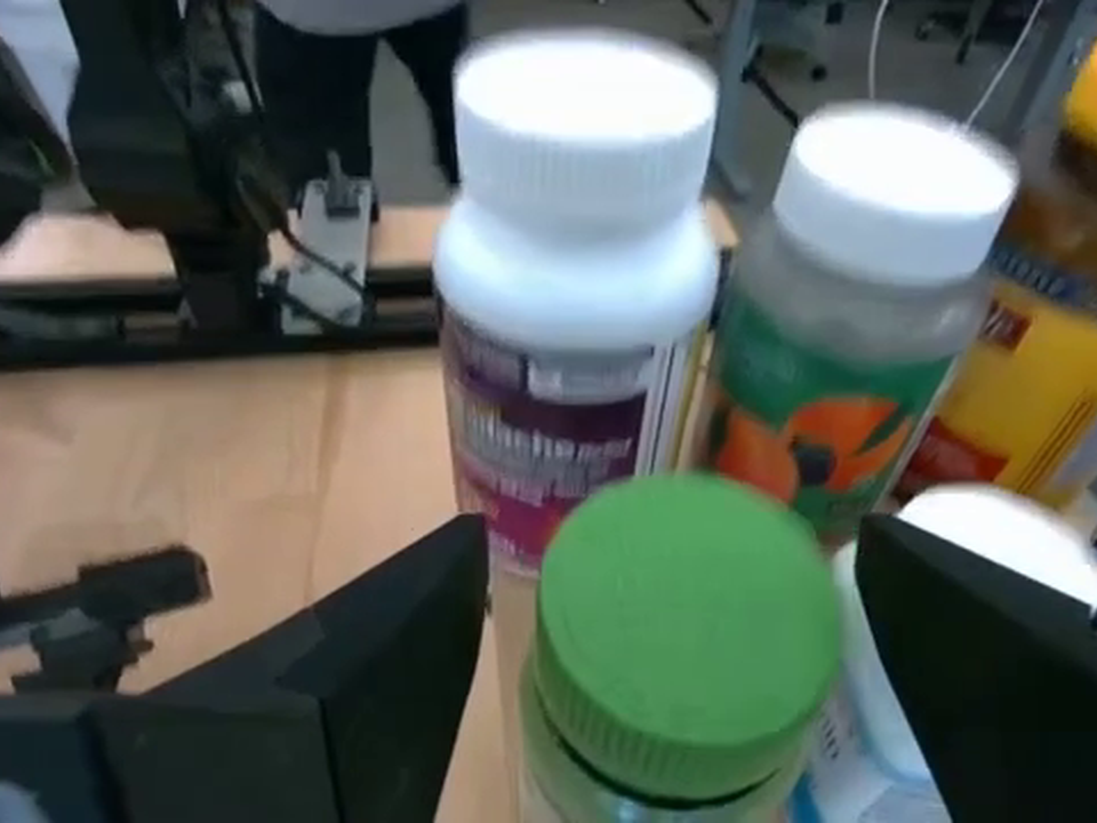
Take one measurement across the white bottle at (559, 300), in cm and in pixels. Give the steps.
Actual size ≈ 5.7 cm
Opposite edges: (442, 300), (711, 300)
Size in pixels = 711 - 442 = 269 px
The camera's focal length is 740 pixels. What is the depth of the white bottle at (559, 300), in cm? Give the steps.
Depth = focal length · actual size / size in pixels = 740 · 5.7 / 269 = 15.7 cm
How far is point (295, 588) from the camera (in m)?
0.365
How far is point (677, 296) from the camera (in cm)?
15.1
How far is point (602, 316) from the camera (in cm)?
14.6
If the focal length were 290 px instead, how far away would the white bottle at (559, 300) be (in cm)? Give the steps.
Depth = focal length · actual size / size in pixels = 290 · 5.7 / 269 = 6.1 cm
